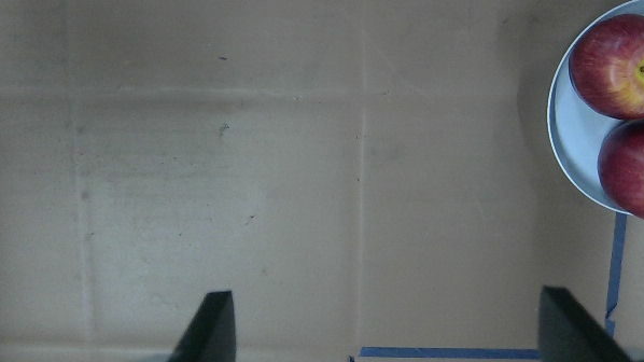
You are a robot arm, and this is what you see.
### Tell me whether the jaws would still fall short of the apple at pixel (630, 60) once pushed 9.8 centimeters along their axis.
Yes

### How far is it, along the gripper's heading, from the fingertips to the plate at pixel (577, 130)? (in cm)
Approximately 27 centimeters

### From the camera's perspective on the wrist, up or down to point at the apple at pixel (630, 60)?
Up

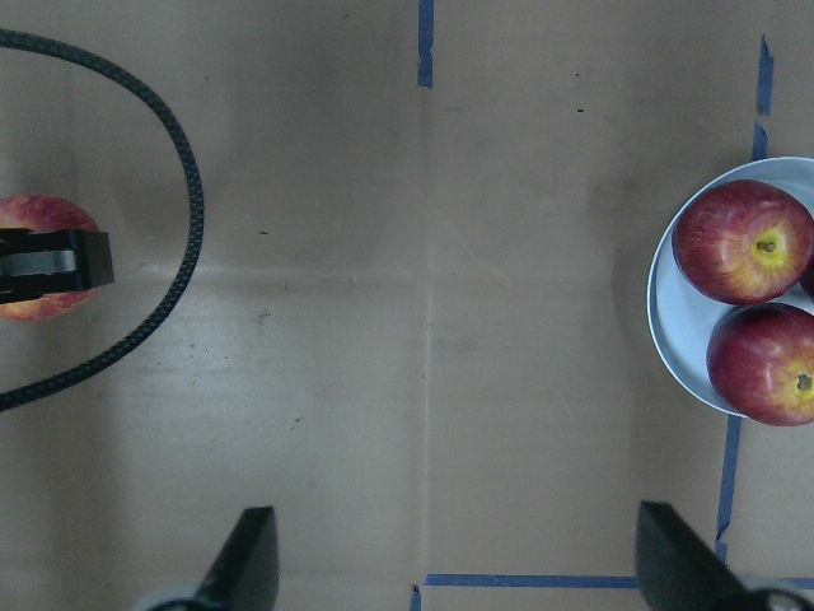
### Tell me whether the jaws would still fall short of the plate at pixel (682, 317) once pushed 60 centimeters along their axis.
No

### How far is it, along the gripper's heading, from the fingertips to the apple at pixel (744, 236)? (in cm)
Approximately 20 centimeters

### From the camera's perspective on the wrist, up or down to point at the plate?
Up

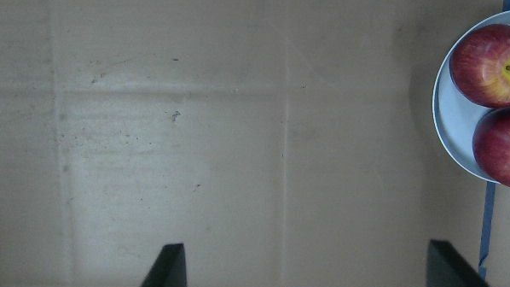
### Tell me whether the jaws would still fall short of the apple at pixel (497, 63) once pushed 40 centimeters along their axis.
No

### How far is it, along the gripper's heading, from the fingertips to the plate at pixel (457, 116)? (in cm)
Approximately 27 centimeters

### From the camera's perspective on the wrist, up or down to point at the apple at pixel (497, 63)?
Up

